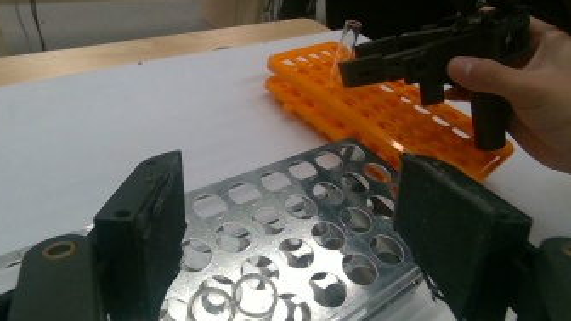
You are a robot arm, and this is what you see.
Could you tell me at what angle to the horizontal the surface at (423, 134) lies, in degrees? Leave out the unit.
1
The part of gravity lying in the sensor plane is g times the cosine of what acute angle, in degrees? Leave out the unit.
39
